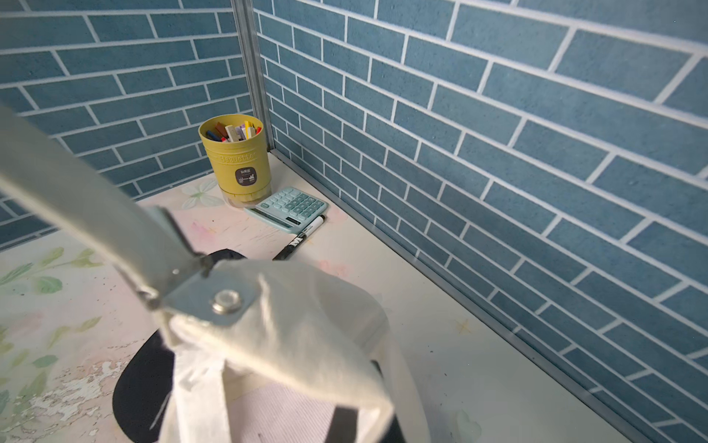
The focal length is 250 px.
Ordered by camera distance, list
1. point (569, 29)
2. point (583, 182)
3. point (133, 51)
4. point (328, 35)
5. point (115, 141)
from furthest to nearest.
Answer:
point (115, 141) → point (133, 51) → point (328, 35) → point (583, 182) → point (569, 29)

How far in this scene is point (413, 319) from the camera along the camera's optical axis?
445mm

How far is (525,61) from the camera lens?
0.277 metres

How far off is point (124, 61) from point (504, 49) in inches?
26.49

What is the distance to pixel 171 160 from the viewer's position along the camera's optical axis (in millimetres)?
630

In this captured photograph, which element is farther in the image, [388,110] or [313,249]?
[313,249]

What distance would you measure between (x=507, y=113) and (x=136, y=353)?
600 mm

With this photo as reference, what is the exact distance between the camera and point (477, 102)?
32.8 cm

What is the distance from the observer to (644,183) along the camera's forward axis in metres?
0.255

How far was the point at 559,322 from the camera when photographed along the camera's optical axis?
15.21 inches

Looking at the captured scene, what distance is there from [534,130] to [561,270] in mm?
187

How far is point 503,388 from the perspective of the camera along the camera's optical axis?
1.260 feet

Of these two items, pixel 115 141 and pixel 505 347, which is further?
pixel 115 141

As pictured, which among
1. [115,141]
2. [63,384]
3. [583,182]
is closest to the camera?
[583,182]

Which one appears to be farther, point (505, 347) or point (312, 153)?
point (312, 153)

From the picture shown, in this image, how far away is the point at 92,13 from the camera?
0.435 metres

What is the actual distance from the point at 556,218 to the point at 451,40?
25.4cm

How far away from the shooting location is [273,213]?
53.8 cm

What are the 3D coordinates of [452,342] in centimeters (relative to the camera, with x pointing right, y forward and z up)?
(16.2, 42.5, -18.0)

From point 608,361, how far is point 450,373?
222 mm

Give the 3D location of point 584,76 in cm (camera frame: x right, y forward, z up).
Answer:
(23.0, 25.1, 14.4)

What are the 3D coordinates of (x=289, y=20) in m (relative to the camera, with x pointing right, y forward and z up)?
(-0.136, 0.495, 0.389)

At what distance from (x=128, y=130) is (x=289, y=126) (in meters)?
0.348
